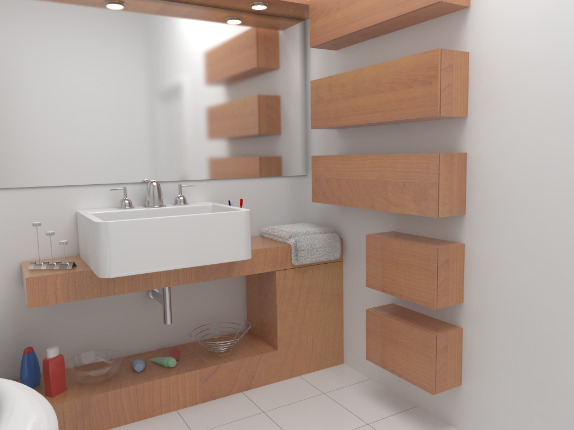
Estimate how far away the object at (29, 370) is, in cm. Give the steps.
Endpoints: (30, 346), (30, 387)
Real span ≈ 18.0 cm
Span in the image = 387 - 346 = 41 px
Focal length ≈ 500 px
Depth = focal length * real span / span in the image = 500 * 18.0 / 41 = 219.5 cm
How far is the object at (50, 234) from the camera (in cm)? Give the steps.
Endpoints: (39, 222), (39, 269)
Real span ≈ 20.1 cm
Span in the image = 269 - 222 = 47 px
Depth = focal length * real span / span in the image = 500 * 20.1 / 47 = 213.8 cm
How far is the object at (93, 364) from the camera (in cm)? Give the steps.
Endpoints: (65, 366), (122, 358)
Real span ≈ 26.3 cm
Span in the image = sqrt((122 - 65)^2 + (366 - 358)^2) = 58 px
Depth = focal length * real span / span in the image = 500 * 26.3 / 58 = 226.7 cm
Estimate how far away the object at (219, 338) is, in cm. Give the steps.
Endpoints: (189, 335), (247, 331)
Real span ≈ 29.7 cm
Span in the image = sqrt((247 - 189)^2 + (335 - 331)^2) = 58 px
Depth = focal length * real span / span in the image = 500 * 29.7 / 58 = 256.0 cm
